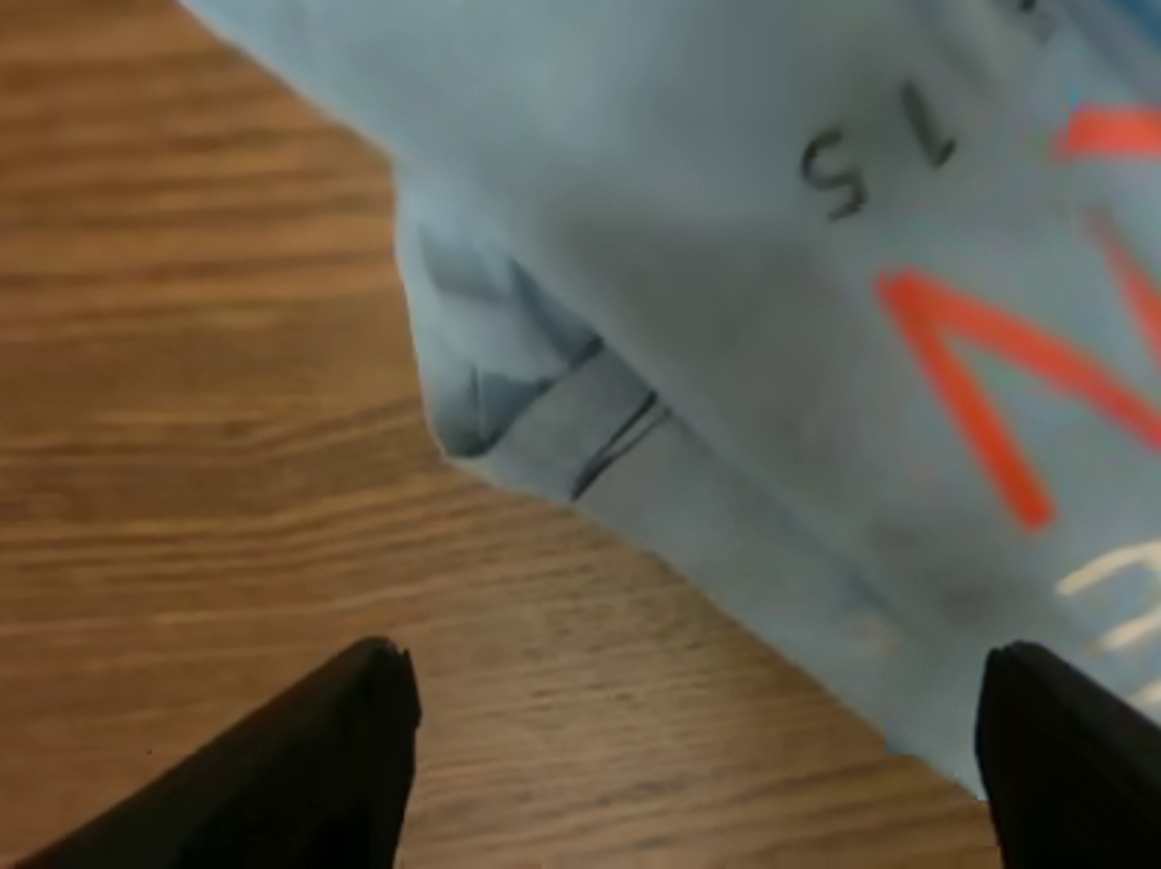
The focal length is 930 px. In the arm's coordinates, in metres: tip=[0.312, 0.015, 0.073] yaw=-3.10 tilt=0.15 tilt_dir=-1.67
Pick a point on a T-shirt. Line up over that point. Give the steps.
T-shirt: pixel (1010, 250)
Going straight down, the gripper lands at: (686, 414)
Gap right in the image ≈ 0.058 m
Gap up in the image ≈ 0.032 m
Image right, in the arm's axes = (cos(yaw), sin(yaw)) = (cos(-3.10), sin(-3.10)) = (-0.999, -0.042)
Image up, in the arm's axes = (-sin(yaw), cos(yaw)) = (0.042, -0.999)
Move = gap right × image right + gap up × image up = 0.058 × (-0.999, -0.042) + 0.032 × (0.042, -0.999) = (-0.057, -0.034) m
New position = tip + move = (0.312, 0.015) + (-0.057, -0.034) = (0.255, -0.019) m
Distance to move = √((-0.057)² + (-0.034)²) = 0.066 m
Lined up to begin with (within 0.02 m)? 0.066 ≥ 0.02, so no
